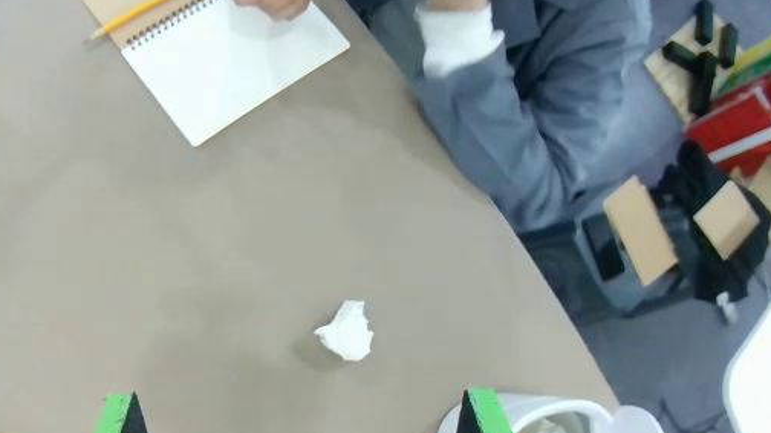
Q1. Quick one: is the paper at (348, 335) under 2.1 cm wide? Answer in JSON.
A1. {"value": false}

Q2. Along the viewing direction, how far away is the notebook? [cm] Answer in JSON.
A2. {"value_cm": 54.6}

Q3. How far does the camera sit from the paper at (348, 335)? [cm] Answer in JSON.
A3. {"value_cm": 50.5}

